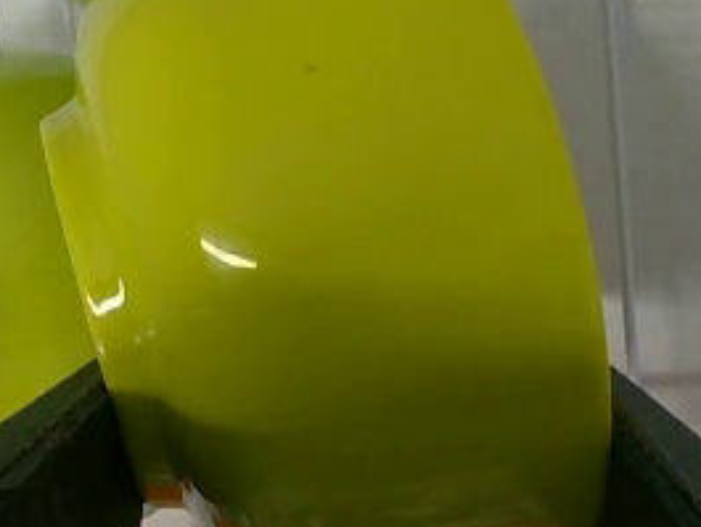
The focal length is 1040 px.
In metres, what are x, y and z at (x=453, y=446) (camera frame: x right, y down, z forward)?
(0.011, 0.020, 0.114)

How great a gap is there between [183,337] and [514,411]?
3.7 centimetres

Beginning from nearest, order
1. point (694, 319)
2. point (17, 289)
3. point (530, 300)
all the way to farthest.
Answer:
point (530, 300) → point (17, 289) → point (694, 319)

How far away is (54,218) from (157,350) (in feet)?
0.337

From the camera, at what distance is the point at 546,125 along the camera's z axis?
0.111 meters

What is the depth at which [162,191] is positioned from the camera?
0.114m

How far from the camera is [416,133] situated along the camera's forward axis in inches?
4.40

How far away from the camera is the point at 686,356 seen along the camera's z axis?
9.36 inches

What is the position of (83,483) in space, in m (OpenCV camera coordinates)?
(-0.029, 0.024, 0.115)

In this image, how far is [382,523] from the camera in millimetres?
118

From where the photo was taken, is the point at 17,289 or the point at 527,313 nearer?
the point at 527,313

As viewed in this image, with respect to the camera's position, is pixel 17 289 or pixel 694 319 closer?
pixel 17 289

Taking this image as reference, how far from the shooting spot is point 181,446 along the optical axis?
0.120 metres

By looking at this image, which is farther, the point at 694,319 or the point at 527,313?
the point at 694,319

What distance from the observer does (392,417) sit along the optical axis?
11.3 cm

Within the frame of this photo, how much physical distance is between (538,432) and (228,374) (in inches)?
1.36

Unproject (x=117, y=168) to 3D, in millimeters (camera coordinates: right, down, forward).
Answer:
(-26, -11, 118)

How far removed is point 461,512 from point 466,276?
0.091ft

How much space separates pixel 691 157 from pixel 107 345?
0.510 ft

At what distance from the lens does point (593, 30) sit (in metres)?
0.233

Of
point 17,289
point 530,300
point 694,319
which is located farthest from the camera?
point 694,319

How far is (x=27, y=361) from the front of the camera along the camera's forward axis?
8.21 inches
